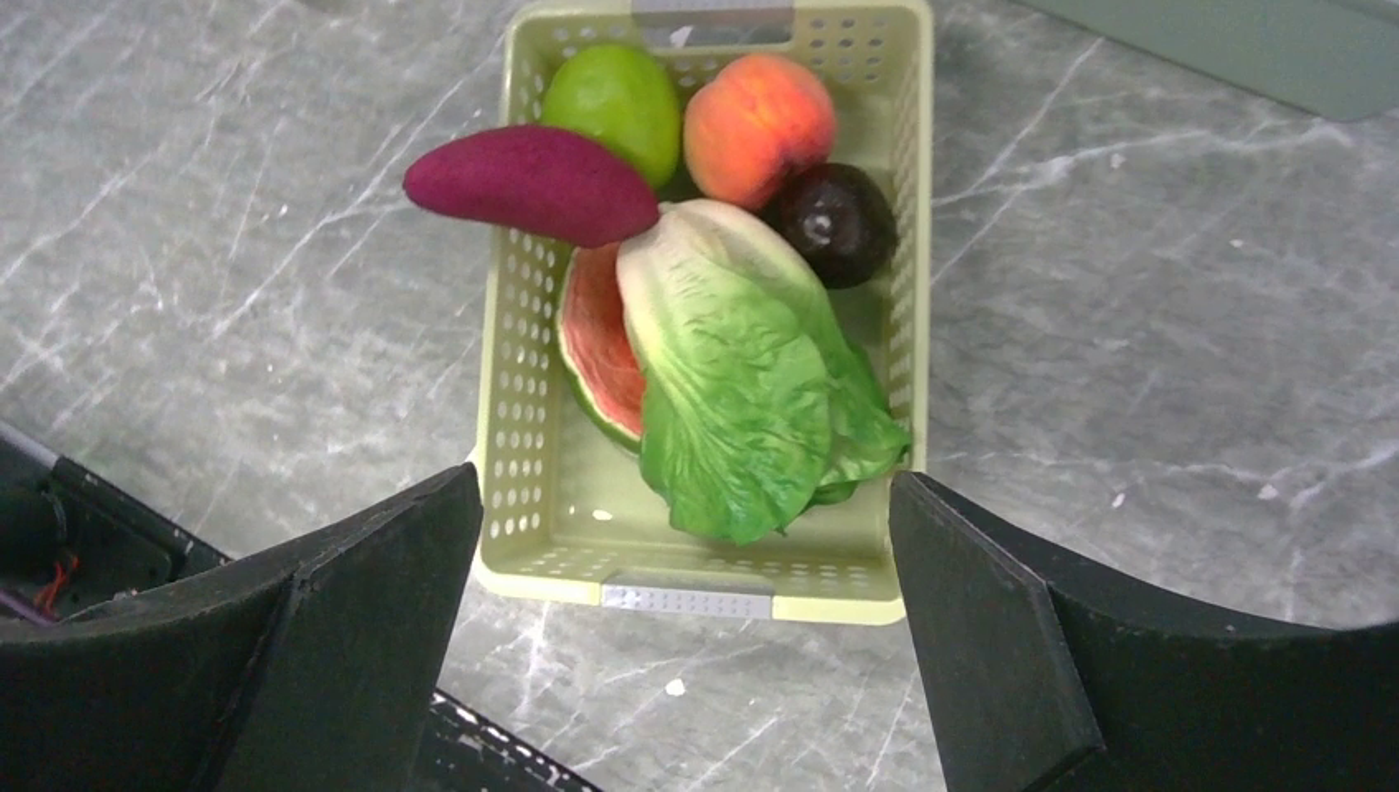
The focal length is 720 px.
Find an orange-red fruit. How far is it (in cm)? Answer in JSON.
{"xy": [759, 116], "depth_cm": 35.0}
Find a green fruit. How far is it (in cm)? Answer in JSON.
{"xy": [609, 98], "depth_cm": 35.5}
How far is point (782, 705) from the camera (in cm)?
39.8
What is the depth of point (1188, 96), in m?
0.393
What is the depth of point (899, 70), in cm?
37.5
